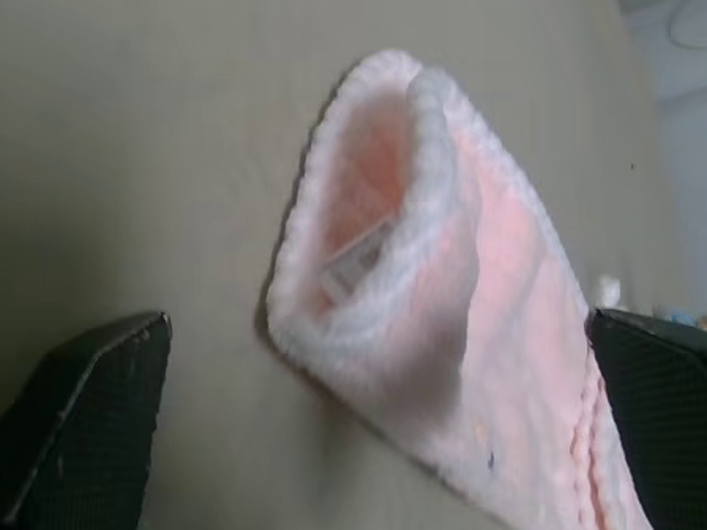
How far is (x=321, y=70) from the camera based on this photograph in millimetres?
147

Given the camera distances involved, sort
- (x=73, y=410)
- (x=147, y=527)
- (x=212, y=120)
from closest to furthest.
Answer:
1. (x=73, y=410)
2. (x=147, y=527)
3. (x=212, y=120)

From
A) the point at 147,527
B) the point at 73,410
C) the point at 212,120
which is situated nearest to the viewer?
the point at 73,410

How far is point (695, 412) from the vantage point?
2.96 inches

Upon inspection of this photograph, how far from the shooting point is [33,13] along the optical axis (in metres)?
0.09

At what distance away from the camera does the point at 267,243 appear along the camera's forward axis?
0.12m

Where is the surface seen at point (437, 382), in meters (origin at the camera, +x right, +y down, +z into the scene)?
(0.019, 0.026, 0.139)

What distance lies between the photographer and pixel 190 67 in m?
0.11

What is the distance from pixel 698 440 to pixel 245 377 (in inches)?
2.68

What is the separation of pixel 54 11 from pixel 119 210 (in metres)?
0.03

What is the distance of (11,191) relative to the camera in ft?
0.25

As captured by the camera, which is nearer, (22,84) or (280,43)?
(22,84)

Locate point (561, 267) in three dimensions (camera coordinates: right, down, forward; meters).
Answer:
(0.085, 0.001, 0.259)

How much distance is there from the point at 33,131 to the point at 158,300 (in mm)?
30

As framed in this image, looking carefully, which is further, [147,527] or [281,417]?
[281,417]

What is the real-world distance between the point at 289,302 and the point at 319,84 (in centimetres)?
5.7

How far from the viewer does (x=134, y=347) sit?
0.269 ft

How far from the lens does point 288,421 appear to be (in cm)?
11.4

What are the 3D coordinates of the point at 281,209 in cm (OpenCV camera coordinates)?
(-1.4, -1.1, 12.2)

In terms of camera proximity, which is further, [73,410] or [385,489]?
[385,489]

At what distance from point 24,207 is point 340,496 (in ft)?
0.27

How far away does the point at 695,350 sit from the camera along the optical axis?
0.08 m

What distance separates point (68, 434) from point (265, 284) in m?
0.06
